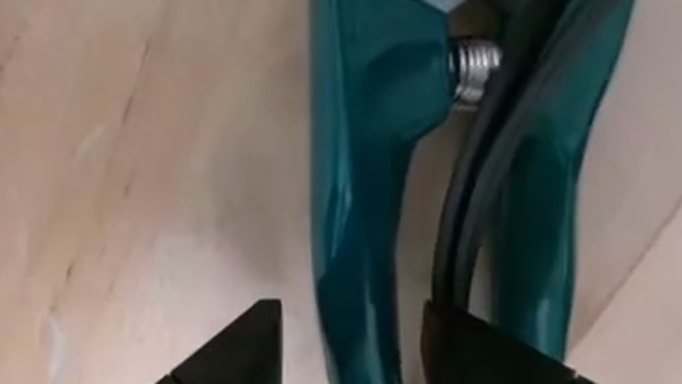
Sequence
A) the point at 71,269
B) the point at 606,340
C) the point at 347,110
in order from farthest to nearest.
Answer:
the point at 606,340
the point at 71,269
the point at 347,110

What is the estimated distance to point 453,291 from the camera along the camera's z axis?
0.110m

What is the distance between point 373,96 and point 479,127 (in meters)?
0.019

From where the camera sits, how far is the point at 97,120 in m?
0.100

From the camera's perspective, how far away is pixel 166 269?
0.371ft

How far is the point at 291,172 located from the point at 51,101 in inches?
1.67

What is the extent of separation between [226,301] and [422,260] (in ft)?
0.129

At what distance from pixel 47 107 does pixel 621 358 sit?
0.428 ft

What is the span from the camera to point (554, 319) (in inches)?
4.32

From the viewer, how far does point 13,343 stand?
4.51 inches

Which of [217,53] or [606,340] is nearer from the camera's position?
[217,53]

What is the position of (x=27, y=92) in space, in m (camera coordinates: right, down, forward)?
(-0.052, -0.016, 0.097)

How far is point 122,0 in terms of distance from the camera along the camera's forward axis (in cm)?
9.4

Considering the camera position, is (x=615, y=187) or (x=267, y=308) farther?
(x=615, y=187)

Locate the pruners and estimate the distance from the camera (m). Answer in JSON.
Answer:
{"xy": [368, 110], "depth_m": 0.091}

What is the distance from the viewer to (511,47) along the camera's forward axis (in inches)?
3.66

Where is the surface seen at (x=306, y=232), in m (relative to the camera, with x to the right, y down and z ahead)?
(-0.007, 0.008, 0.114)

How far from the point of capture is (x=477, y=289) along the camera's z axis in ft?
0.383
